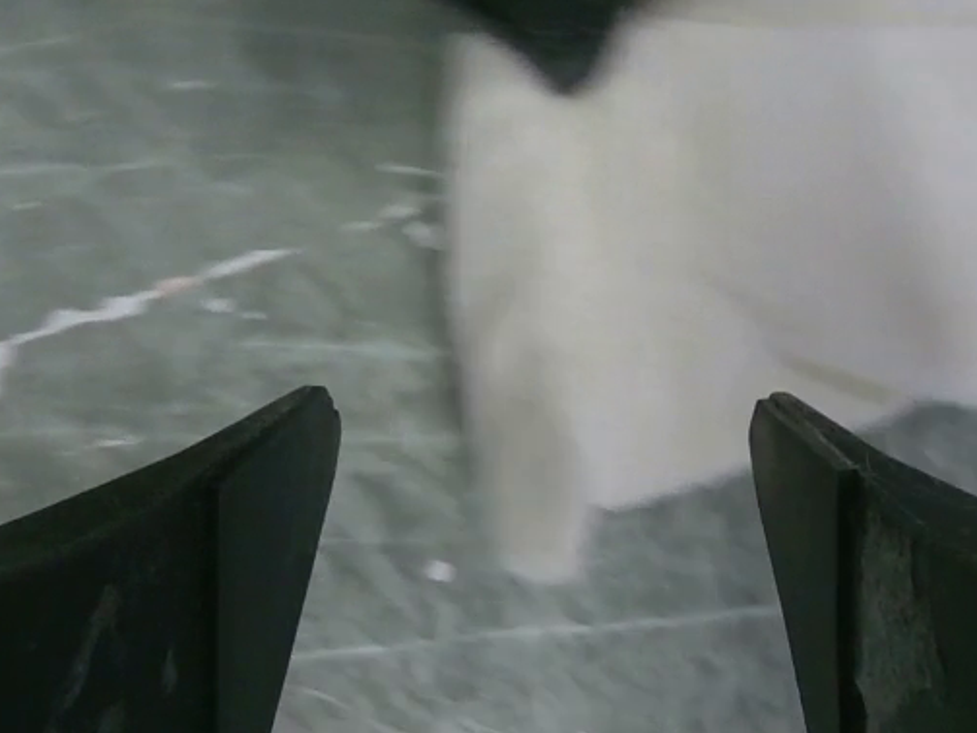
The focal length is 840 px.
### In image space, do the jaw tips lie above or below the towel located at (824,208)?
Below.

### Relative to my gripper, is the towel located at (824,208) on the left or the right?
Right.

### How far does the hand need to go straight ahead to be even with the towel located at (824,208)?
11.4 centimetres.

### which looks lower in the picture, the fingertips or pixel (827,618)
Pixel (827,618).

